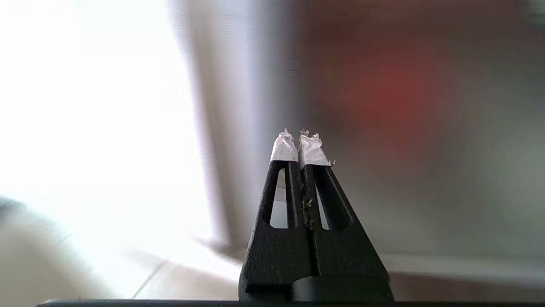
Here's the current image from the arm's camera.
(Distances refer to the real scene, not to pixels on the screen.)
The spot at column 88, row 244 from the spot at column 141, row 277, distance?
0.42 m
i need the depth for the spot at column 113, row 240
1.51 m
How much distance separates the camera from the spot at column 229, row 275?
1.32 m
